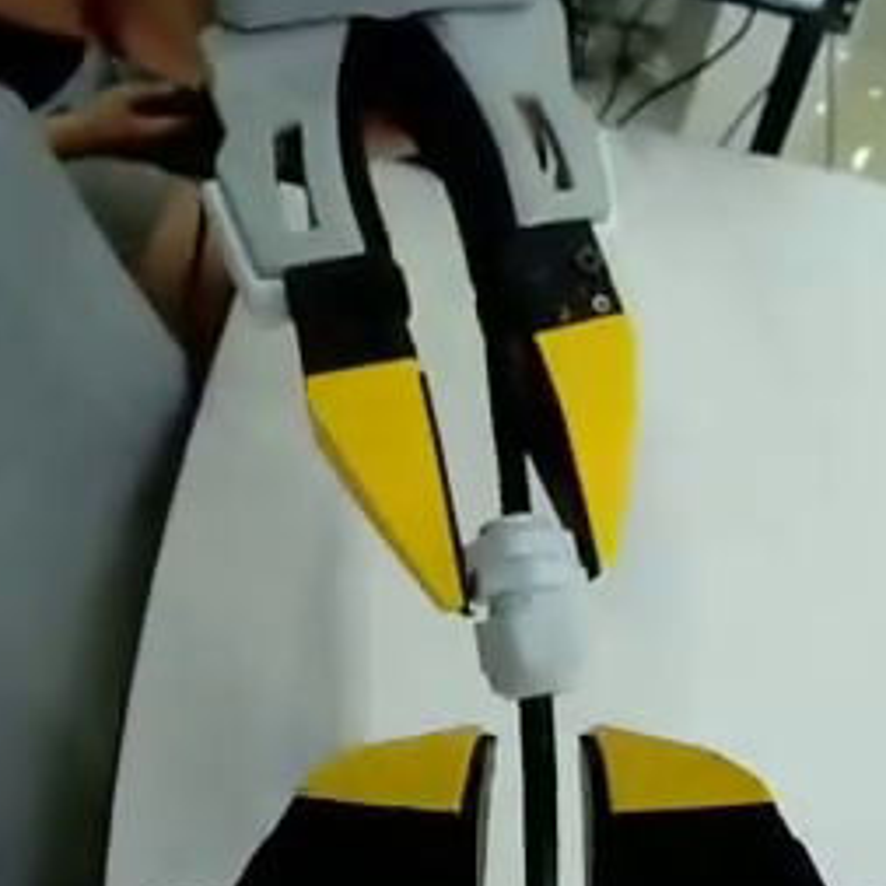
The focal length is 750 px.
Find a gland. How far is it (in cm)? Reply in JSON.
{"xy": [530, 600], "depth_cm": 12.4}
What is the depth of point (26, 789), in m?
0.182
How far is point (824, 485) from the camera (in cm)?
33.9
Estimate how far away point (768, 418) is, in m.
0.364
